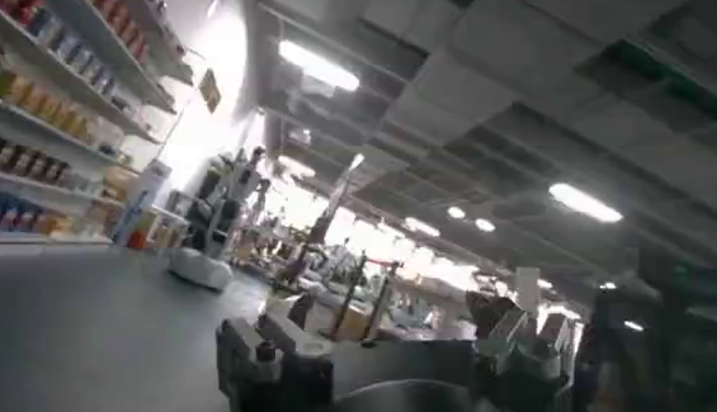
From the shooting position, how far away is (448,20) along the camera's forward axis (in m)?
4.28

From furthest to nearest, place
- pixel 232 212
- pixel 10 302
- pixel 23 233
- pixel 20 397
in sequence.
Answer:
pixel 232 212
pixel 23 233
pixel 10 302
pixel 20 397

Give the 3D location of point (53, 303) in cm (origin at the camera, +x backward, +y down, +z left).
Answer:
(-190.5, 43.6, 136.1)

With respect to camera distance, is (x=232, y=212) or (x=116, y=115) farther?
(x=232, y=212)

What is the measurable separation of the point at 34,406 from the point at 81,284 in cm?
149.4

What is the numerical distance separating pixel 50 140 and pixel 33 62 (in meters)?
0.69

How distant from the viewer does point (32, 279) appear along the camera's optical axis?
2.13m

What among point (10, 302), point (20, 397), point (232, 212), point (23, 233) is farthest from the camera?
point (232, 212)

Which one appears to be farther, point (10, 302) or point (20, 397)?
point (10, 302)

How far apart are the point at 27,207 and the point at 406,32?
3.98m

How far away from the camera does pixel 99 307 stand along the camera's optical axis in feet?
7.06

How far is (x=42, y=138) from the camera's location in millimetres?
2512

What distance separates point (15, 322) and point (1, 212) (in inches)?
38.24

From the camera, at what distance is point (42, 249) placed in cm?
271.0

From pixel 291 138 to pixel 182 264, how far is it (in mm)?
5613

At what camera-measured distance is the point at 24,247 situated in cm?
249.2

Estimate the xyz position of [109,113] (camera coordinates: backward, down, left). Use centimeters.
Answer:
(-298.5, -65.0, 174.7)

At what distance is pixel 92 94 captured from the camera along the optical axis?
2485 millimetres

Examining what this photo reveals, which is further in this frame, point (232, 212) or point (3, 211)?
point (232, 212)

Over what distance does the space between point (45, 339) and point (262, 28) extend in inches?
240.28

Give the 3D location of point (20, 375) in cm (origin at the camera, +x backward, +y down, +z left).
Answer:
(-121.5, 48.3, 95.9)

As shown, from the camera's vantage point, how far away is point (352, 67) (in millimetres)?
6491

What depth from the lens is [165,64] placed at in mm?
3539
